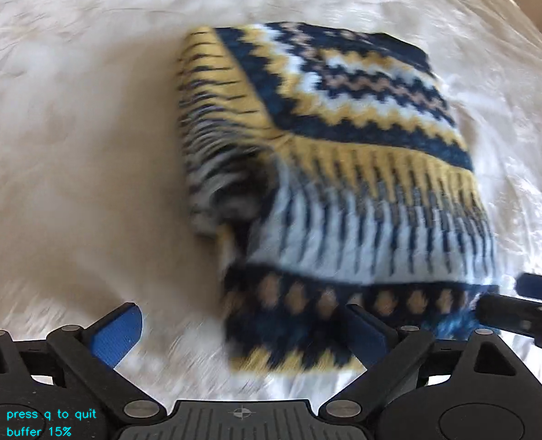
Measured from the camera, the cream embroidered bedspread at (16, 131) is 0.167 m away.
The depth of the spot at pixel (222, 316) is 0.158 m.
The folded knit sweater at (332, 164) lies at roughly 0.173 m from the camera.
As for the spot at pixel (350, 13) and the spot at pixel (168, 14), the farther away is the spot at pixel (350, 13).
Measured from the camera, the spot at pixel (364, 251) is 0.158 m away.
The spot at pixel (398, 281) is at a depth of 0.161 m.
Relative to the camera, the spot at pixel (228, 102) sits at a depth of 0.181 m.
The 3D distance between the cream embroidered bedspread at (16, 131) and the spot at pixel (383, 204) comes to 0.221 m.
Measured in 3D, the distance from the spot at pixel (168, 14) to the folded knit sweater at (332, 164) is 0.201 m.
